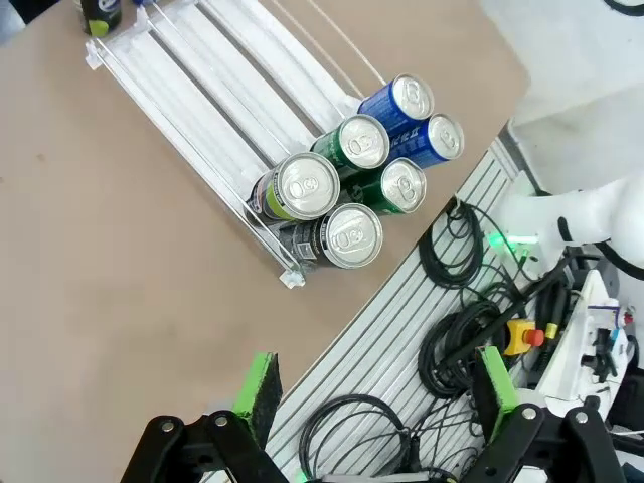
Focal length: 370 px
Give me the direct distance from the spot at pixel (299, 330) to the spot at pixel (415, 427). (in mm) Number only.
422
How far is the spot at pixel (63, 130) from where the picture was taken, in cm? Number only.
33.0
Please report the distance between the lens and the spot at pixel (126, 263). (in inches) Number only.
14.1
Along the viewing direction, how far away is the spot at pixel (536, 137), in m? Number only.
1.706
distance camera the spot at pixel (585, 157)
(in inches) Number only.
59.8
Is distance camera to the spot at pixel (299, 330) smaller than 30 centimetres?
No.
